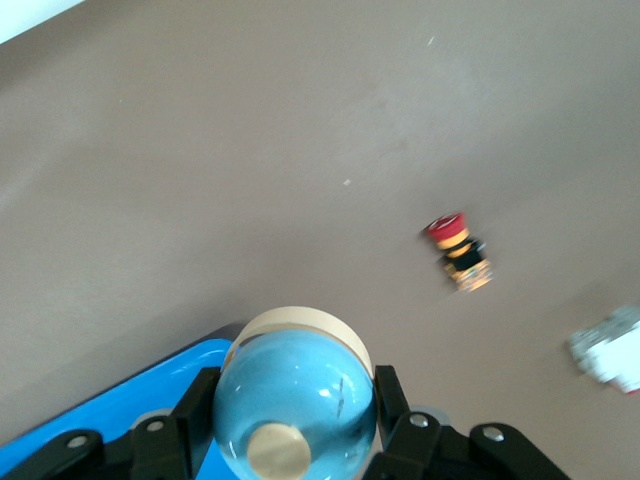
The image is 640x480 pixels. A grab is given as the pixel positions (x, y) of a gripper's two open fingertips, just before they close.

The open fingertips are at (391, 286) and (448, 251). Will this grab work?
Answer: No

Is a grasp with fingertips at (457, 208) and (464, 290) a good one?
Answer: Yes

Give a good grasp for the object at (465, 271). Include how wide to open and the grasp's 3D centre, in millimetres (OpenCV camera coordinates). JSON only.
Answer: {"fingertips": [[433, 263], [482, 236]], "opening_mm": 59, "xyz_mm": [146, 9, 415]}

